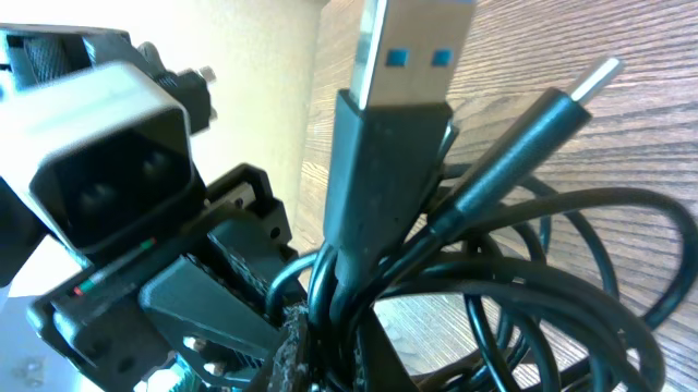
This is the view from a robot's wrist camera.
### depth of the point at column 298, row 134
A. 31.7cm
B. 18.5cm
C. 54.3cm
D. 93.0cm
D. 93.0cm

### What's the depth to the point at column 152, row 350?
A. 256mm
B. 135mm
B. 135mm

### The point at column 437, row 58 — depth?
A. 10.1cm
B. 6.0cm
B. 6.0cm

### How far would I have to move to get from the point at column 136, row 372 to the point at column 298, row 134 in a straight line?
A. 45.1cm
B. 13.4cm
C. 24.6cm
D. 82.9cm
D. 82.9cm

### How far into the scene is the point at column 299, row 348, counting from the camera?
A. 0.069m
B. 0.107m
A. 0.069m

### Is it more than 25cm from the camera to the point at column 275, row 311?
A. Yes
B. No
B. No

